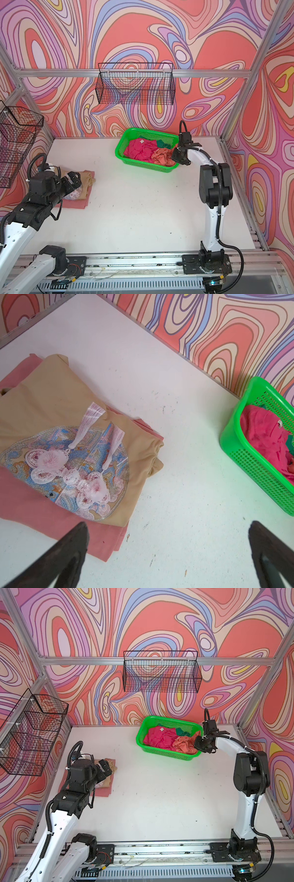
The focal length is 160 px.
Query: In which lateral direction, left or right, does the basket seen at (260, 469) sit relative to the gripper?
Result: right
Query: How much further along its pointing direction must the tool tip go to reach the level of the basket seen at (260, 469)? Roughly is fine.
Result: about 26 centimeters
